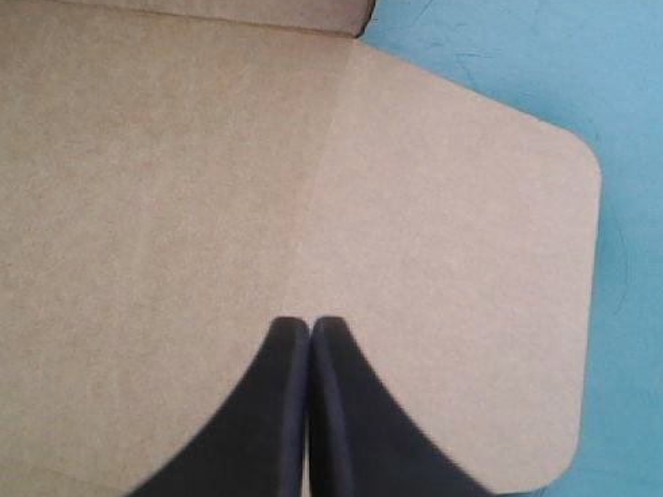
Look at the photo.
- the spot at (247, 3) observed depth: 32.2 centimeters
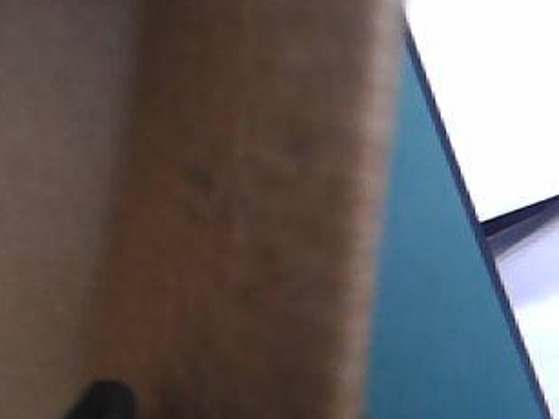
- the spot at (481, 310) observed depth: 24.7 centimeters
